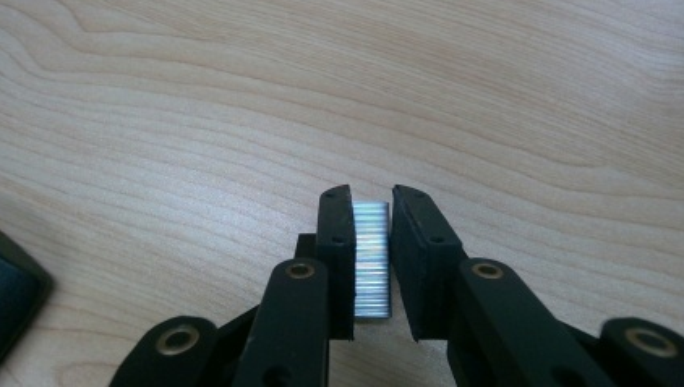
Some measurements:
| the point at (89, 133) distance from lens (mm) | 140 |
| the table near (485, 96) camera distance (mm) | 139 |
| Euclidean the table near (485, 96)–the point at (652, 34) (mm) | 80 |
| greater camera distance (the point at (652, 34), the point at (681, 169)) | point at (652, 34) |
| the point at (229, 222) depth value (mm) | 124 |
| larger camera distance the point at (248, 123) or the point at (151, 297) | point at (248, 123) |
